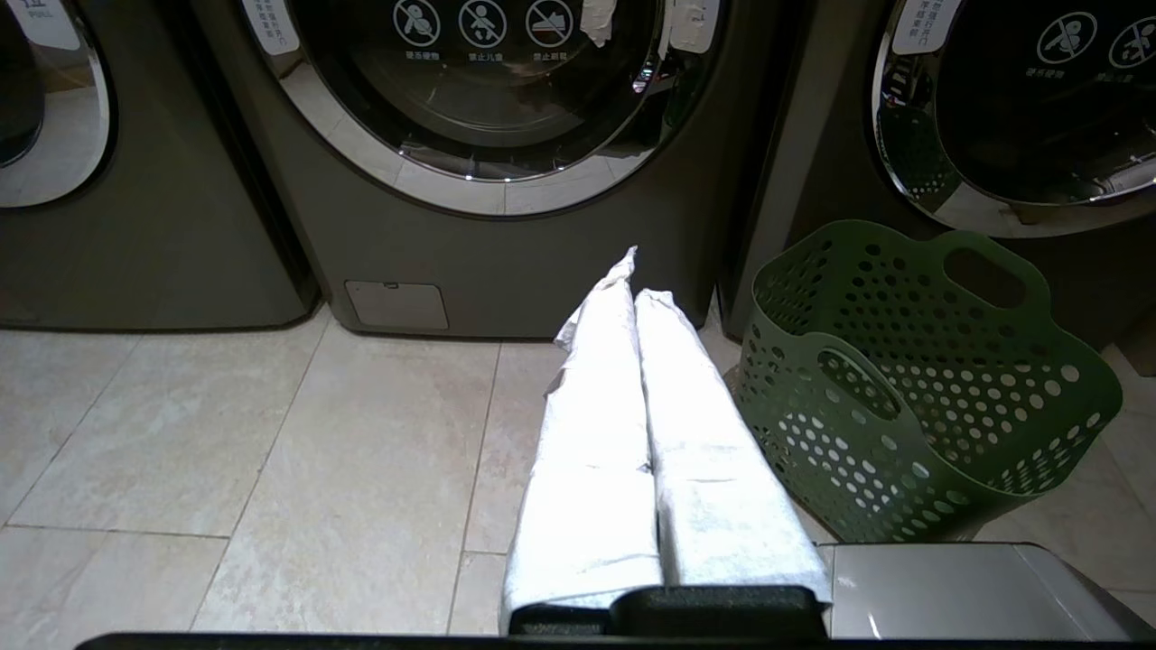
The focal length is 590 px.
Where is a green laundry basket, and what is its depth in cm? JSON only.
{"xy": [928, 404], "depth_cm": 87.3}
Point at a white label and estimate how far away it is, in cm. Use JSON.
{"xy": [928, 25], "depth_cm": 62.7}
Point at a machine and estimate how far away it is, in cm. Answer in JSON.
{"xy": [150, 246], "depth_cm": 94.0}
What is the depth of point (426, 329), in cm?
106.9
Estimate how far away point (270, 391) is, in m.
1.028
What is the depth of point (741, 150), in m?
0.808
